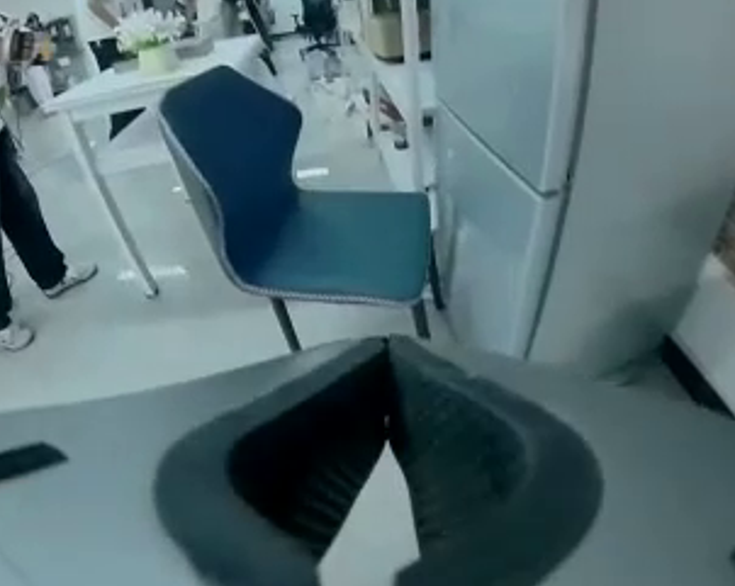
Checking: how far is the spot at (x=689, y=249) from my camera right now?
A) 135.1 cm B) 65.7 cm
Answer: B
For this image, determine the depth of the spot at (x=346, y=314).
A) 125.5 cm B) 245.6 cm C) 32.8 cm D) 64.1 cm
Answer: A
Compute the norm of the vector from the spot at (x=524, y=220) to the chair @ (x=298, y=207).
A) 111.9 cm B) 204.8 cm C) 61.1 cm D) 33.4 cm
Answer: C
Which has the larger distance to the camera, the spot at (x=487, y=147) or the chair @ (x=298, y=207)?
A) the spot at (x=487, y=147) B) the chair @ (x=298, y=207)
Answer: B
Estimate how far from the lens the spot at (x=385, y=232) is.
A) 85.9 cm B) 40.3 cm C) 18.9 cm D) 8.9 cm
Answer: A
